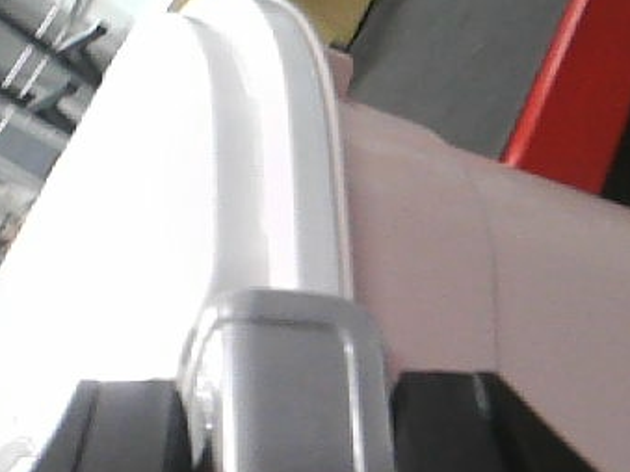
**Could you work out the distance between the point at (394, 244) and the point at (131, 114)? (in centimeters) Reply in plain English.**
Measured point to point, the point at (394, 244) and the point at (131, 114) are 10.3 cm apart.

**Is the point at (305, 244) nearer the camera than the point at (251, 333) is?**
No.

**From where the camera is, is the point at (257, 432) the more distant one compared to the point at (201, 45)?**
No.

**Estimate the camera's range to the point at (131, 114). (in centimeters) Reply in plain English.**
The point at (131, 114) has a depth from the camera of 24.1 cm.

**How do the point at (394, 244) and the point at (599, 49) compare, which is closer to the camera? Reply in plain English.**
Of the point at (394, 244) and the point at (599, 49), nearest the camera position is the point at (394, 244).

